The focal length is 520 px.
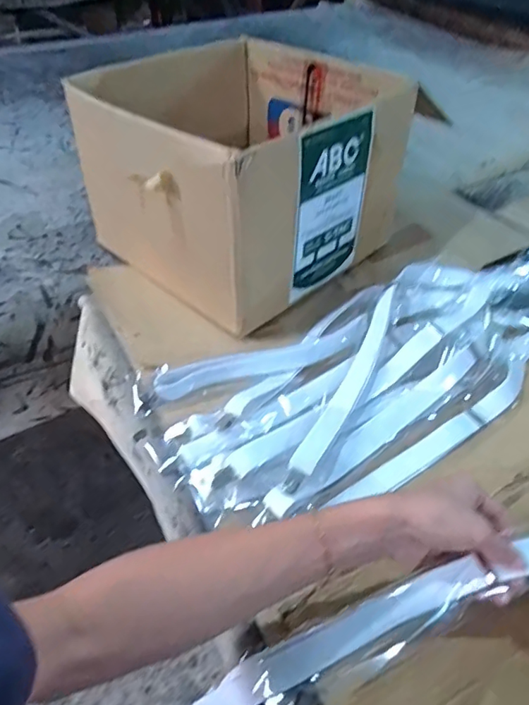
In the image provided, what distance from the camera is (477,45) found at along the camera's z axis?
160.6 cm

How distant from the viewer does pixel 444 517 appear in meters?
0.389

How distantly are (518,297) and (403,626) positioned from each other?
523 millimetres

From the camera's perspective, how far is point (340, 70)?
79.6 cm

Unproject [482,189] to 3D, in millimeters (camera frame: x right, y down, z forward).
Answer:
(424, -317, 1011)

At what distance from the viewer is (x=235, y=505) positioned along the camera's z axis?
0.520 meters

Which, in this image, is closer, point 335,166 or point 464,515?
point 464,515

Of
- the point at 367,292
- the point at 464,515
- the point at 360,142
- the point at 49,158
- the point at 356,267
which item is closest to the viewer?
the point at 464,515

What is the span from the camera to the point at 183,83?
0.842 meters

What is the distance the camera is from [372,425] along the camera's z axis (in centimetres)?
59.0

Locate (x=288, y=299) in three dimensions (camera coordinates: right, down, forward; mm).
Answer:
(32, -71, 707)

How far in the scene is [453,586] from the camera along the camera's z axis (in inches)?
16.38

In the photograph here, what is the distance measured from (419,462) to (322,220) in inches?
12.55

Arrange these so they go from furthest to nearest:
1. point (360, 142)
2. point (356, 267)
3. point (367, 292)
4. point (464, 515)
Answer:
point (356, 267) > point (367, 292) > point (360, 142) > point (464, 515)

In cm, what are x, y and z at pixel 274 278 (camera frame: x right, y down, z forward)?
(1.3, -9.5, 67.4)

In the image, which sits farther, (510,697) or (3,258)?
(3,258)

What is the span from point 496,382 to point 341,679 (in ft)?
1.273

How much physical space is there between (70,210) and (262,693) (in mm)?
806

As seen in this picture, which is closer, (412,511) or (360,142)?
(412,511)

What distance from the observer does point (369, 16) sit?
1.923 meters

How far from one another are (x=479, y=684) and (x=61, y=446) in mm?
1319

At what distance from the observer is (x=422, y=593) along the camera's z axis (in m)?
0.424

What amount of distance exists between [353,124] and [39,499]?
1.301m
